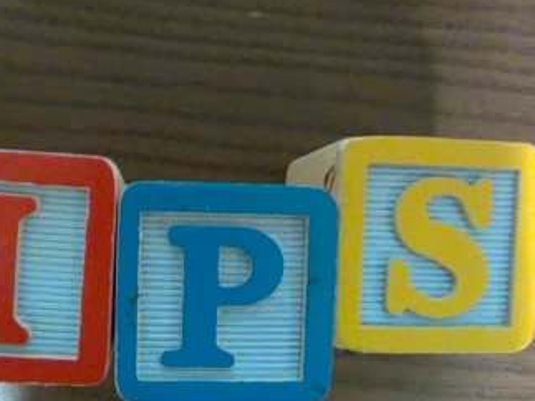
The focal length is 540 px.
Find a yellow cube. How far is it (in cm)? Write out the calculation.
Position in the image: (438, 198)
Endpoints: (414, 138), (414, 352)
Apparent size = 352 − 138 = 214 px
Actual size ≈ 2.9 cm
Depth = focal length × actual size ÷ apparent size = 540 × 2.9 ÷ 214 = 7.3 cm
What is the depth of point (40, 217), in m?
0.07
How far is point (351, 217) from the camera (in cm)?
7.3
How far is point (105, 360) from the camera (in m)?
0.07
